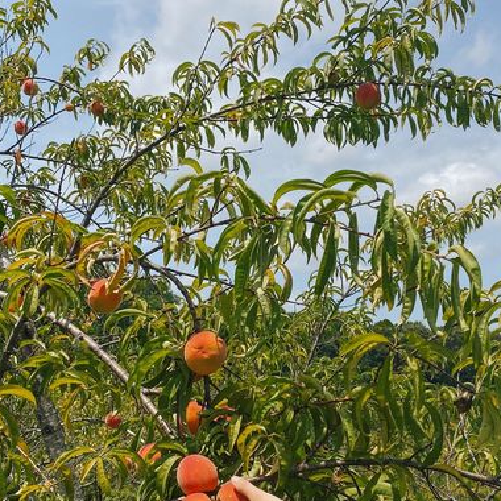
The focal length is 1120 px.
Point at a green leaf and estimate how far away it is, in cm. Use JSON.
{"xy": [327, 260], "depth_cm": 155.9}
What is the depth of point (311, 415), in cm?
180.1
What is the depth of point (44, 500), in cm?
211.1
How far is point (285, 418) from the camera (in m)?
1.771
